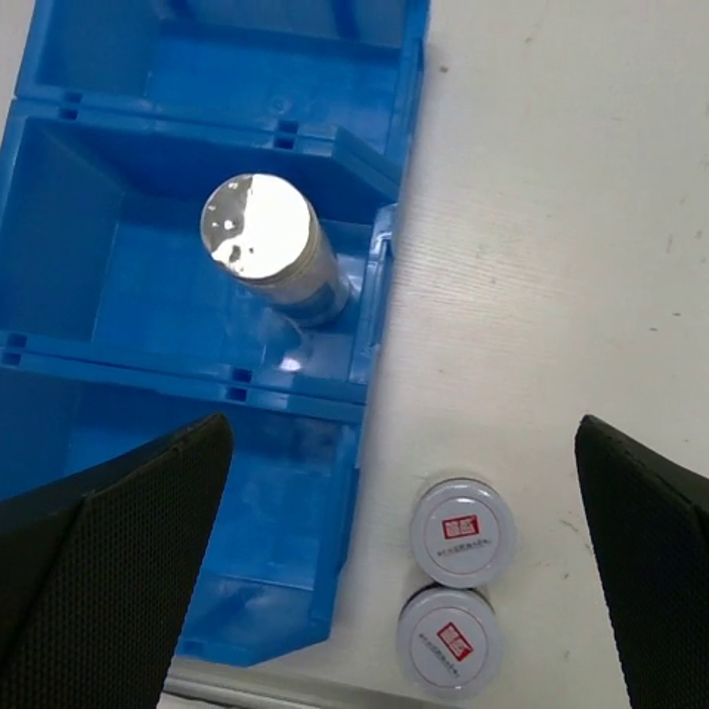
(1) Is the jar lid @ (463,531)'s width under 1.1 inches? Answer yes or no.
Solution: no
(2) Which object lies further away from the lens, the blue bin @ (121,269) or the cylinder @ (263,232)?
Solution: the blue bin
